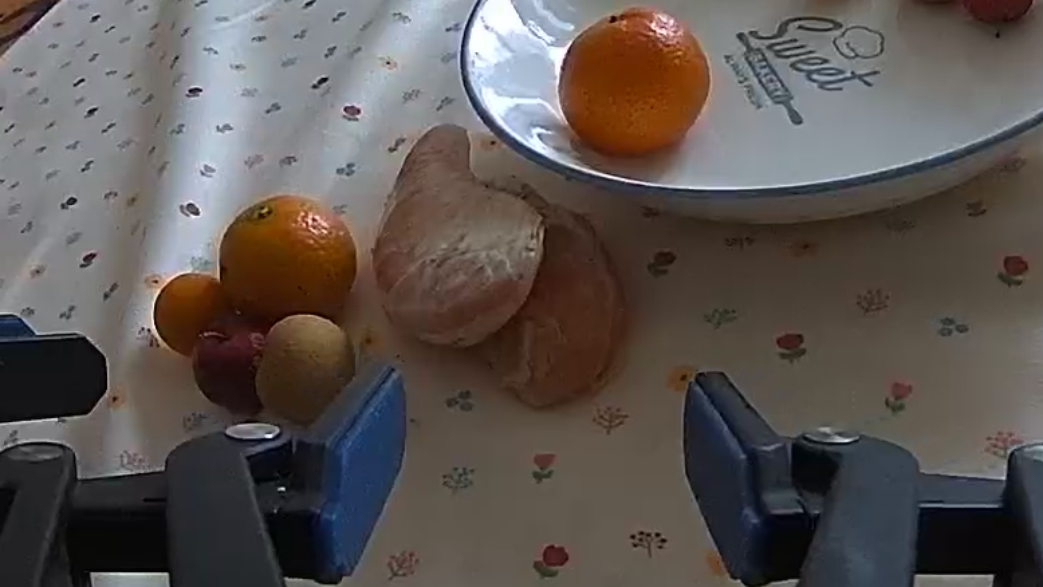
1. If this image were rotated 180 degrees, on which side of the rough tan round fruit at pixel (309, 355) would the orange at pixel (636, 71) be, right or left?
Left.
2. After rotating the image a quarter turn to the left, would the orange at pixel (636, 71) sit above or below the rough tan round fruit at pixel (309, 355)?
Above.
